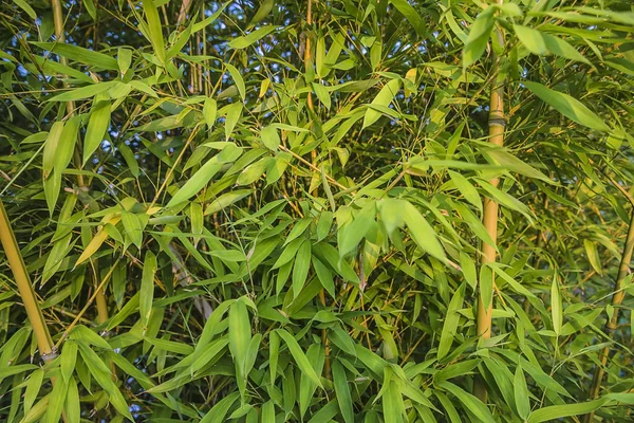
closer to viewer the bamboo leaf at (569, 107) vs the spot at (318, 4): bamboo leaf at (569, 107)
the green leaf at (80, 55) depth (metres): 1.11
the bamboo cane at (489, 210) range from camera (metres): 1.24
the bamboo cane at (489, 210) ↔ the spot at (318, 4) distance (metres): 0.49
